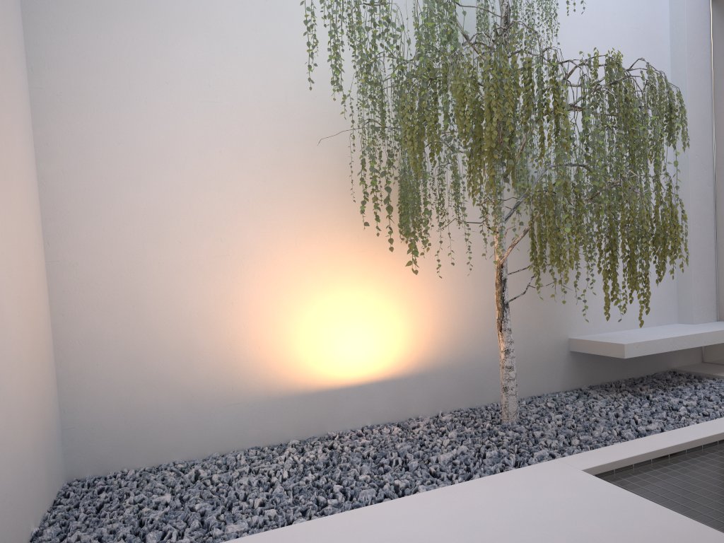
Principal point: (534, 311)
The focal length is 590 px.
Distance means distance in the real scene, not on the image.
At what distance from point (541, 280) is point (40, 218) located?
3008 millimetres

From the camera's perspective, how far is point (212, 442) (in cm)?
346

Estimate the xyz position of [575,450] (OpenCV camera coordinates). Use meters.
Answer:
(0.25, 0.72, 3.09)

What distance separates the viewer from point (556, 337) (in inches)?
183

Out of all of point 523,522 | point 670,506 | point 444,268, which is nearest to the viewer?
point 523,522

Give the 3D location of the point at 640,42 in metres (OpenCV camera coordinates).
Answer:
(0.89, -2.25, 4.96)

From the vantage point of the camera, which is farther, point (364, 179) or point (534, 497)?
point (364, 179)

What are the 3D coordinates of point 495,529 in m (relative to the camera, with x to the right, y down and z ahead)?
(-0.11, 0.78, 2.13)

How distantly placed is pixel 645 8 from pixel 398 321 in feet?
10.9

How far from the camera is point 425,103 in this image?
2.95 meters

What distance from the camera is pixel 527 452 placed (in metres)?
3.14

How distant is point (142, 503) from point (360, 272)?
173 centimetres

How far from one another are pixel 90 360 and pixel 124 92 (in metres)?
1.44

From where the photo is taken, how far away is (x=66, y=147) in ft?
10.1

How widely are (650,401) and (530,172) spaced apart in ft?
6.28

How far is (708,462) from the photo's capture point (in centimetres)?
286

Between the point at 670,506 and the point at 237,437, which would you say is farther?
the point at 237,437

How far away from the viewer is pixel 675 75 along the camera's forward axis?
5089 mm

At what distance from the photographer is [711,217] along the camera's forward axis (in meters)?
5.18

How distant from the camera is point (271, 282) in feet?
11.8

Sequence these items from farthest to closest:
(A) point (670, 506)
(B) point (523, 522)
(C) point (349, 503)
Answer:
(C) point (349, 503) > (A) point (670, 506) > (B) point (523, 522)

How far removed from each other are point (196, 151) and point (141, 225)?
502mm
